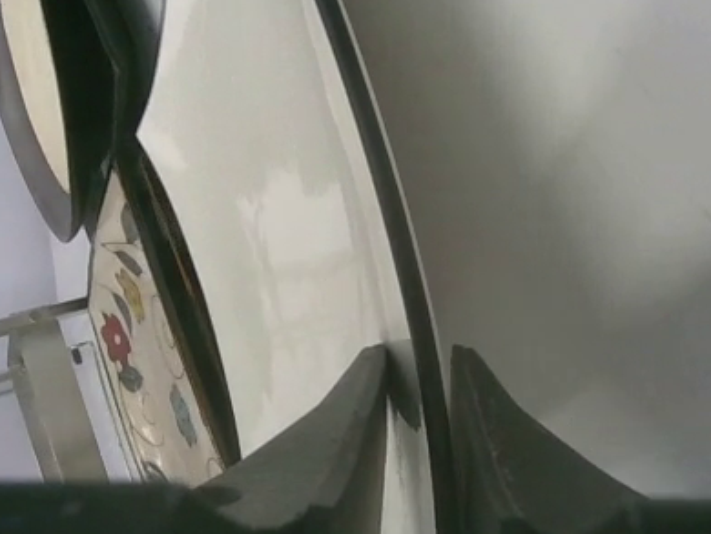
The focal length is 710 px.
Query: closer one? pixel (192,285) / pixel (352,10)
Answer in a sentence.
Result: It looks like pixel (352,10) is nearer.
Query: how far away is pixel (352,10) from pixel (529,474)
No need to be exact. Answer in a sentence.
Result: I get 126 mm.
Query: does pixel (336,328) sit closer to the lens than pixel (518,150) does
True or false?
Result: False.
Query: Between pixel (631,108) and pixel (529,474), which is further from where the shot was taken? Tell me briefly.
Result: Pixel (631,108), I'd say.
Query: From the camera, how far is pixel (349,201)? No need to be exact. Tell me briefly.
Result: Estimated at 193 mm.
